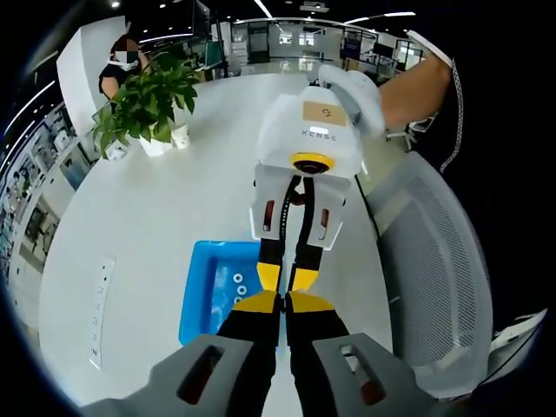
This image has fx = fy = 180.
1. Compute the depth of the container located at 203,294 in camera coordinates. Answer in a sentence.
The container located at 203,294 sits about 10.2 inches away.
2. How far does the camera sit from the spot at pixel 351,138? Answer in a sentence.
I'd say 3.5 inches.
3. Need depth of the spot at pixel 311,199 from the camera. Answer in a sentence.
The camera is 6.4 inches from the spot at pixel 311,199.
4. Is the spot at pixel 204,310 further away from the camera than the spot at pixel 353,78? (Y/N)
Y
